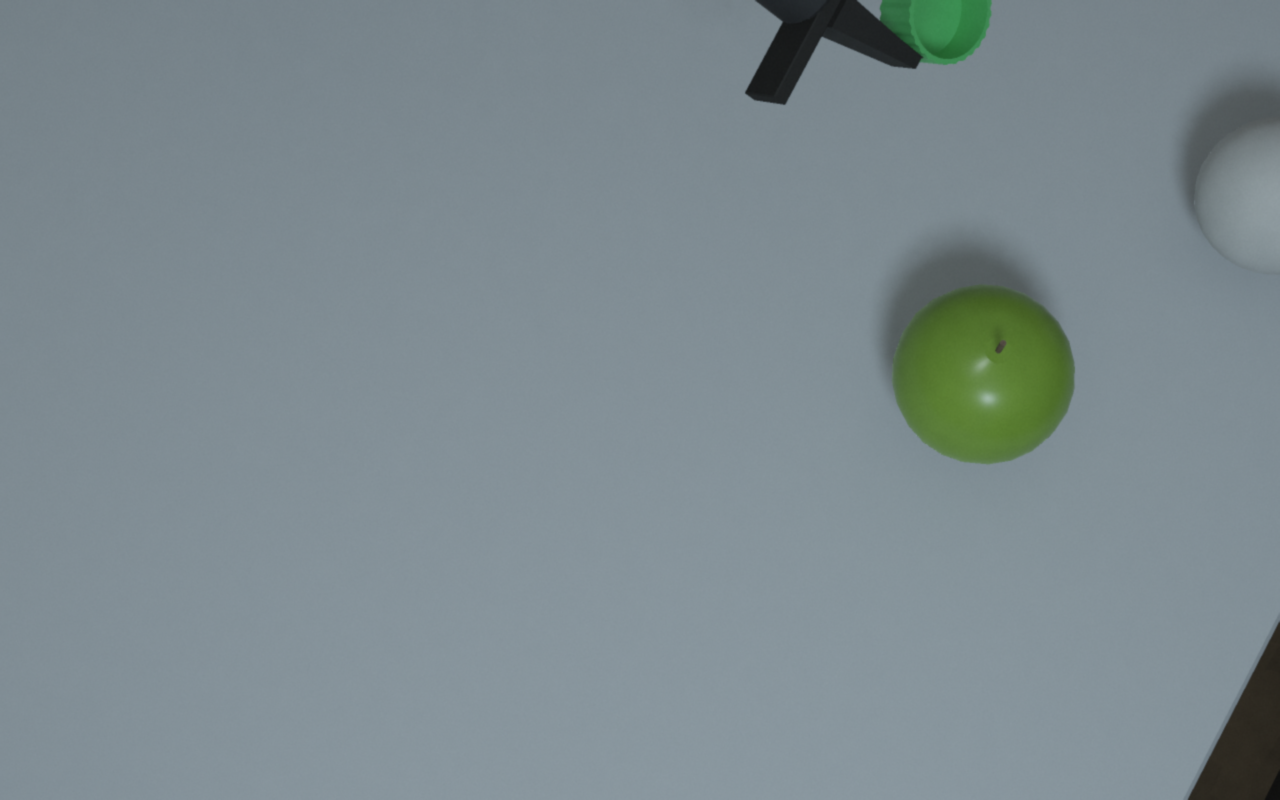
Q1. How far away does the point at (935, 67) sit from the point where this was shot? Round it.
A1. ~0.80 m

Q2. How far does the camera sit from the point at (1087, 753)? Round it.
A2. ~0.72 m

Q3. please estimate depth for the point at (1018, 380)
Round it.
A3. ~0.70 m

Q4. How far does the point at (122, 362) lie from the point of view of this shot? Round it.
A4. ~0.77 m

